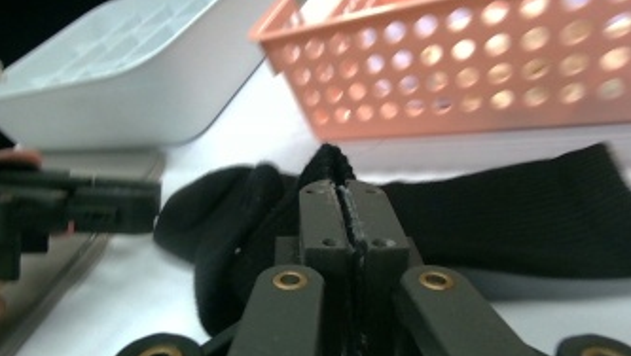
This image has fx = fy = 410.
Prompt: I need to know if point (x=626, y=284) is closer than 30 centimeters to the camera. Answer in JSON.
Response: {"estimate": true}

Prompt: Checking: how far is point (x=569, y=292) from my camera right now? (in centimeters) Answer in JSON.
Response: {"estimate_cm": 15.2}

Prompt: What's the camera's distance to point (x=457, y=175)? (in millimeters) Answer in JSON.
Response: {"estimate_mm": 215}

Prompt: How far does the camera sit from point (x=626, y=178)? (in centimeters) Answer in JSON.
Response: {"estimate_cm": 16.5}

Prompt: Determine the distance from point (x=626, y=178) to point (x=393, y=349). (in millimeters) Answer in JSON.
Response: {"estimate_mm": 140}

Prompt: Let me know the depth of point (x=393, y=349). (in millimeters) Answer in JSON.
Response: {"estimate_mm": 83}

